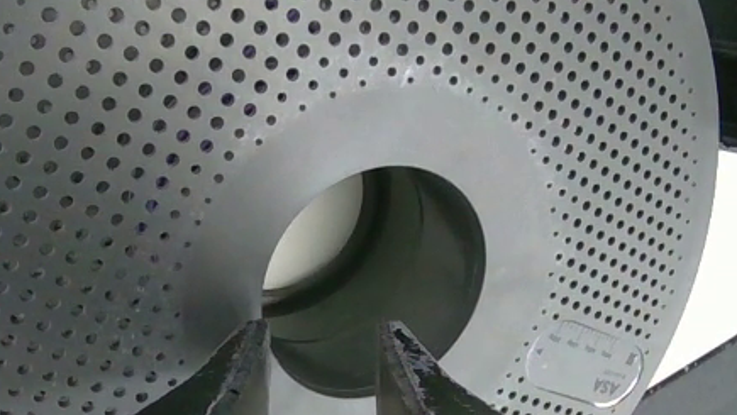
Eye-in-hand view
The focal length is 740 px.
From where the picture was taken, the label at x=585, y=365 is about 8 inches away.
